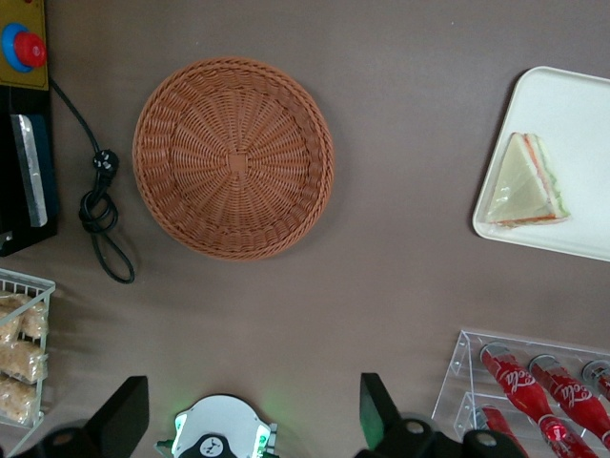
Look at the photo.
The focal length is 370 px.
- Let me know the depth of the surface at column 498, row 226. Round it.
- The depth is 61 cm.
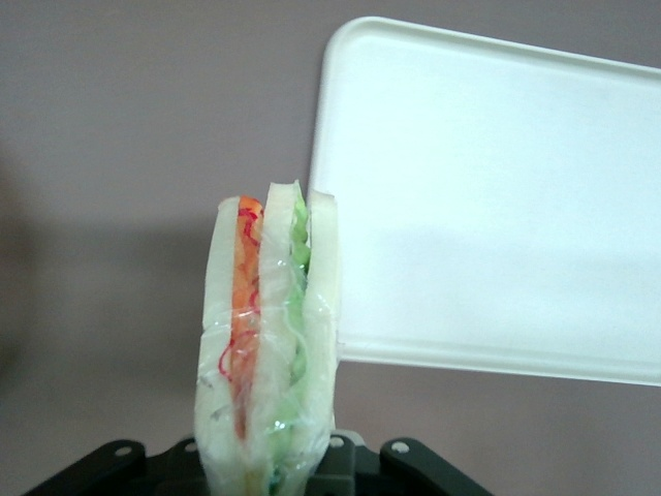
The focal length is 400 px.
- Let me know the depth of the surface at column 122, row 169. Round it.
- The depth is 30 cm.
